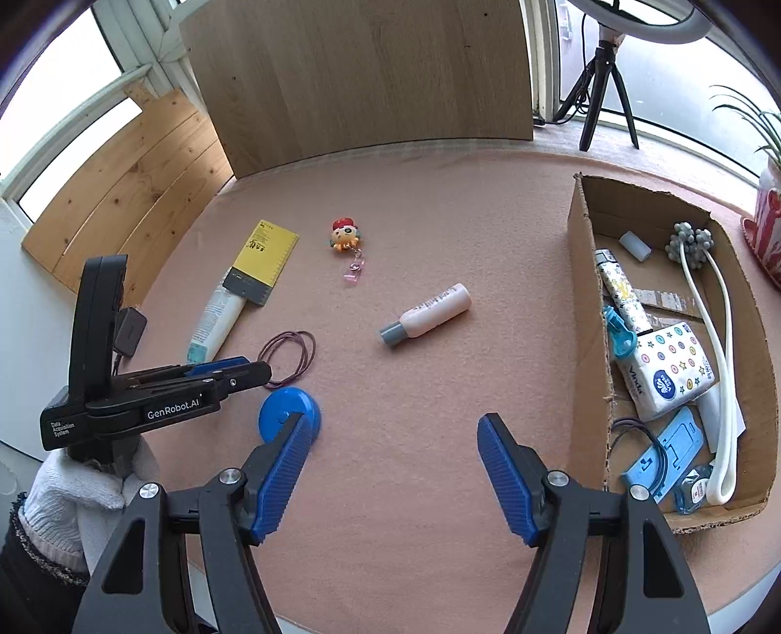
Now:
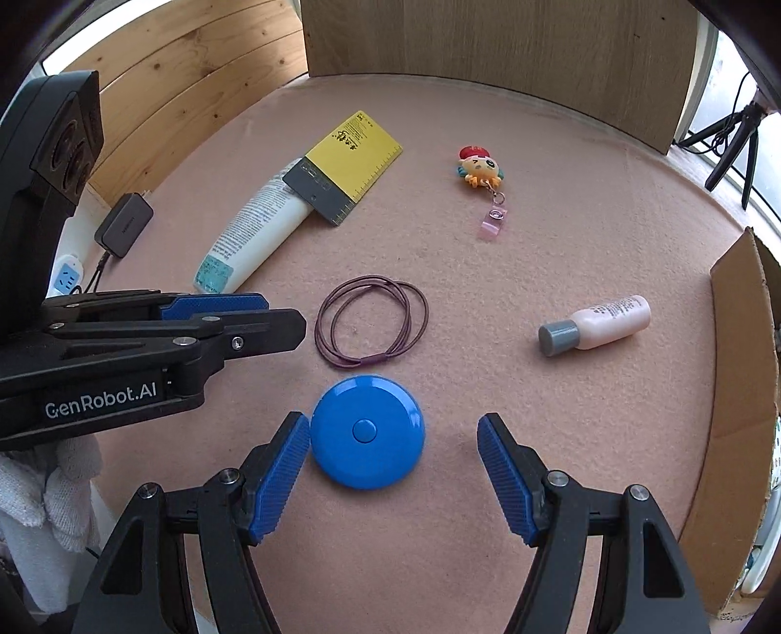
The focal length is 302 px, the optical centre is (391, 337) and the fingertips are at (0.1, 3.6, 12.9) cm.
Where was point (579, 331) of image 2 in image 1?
[402, 326]
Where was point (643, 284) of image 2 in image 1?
[479, 271]
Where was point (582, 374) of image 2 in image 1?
[421, 353]
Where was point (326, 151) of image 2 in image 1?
[245, 258]
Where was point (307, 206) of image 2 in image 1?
[242, 298]
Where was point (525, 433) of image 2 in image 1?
[382, 400]
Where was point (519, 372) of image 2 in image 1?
[373, 364]
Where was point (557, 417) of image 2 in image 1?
[404, 386]
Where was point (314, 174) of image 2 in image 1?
[240, 276]
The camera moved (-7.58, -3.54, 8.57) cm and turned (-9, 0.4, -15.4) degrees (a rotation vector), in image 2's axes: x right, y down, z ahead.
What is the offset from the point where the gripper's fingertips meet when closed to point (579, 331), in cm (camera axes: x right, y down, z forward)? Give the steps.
Match in image 1: (402, 326)
Lens distortion: too large to triangulate
Depth ~ 12.2 cm
Right of the camera ~ 8.9 cm
Down from the camera ~ -0.3 cm
Offset = (right, down, depth) - fingertips = (8.9, -0.3, 12.2) - (0.1, 3.6, 12.9) = (8.8, -3.9, -0.7) cm
Between the fingers? no
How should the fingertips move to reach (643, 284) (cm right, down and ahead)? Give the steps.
Match in image 1: (479, 271)
Lens distortion: too large to triangulate
Depth ~ 14.3 cm
Right of the camera ~ 16.4 cm
Down from the camera ~ -3.5 cm
Offset = (right, down, depth) - fingertips = (16.4, -3.5, 14.3) - (0.1, 3.6, 12.9) = (16.3, -7.1, 1.4) cm
Between the fingers? no
